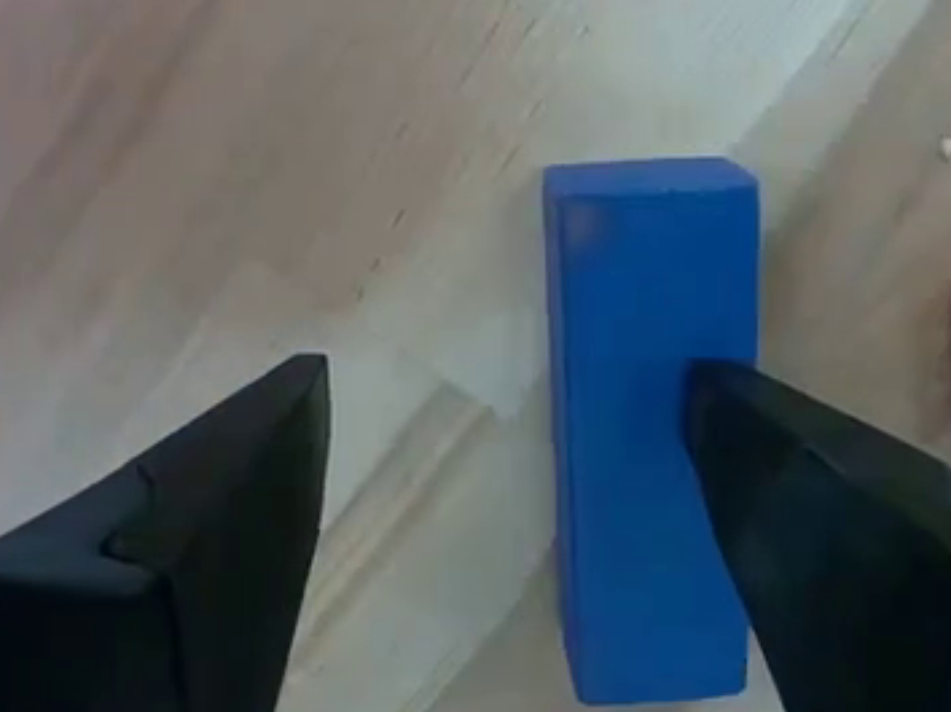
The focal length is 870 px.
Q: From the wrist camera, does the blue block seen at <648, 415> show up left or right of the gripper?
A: Right
